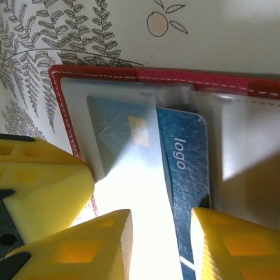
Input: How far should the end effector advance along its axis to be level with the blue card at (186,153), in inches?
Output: 0.2in
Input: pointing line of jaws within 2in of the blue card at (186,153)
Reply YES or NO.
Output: YES
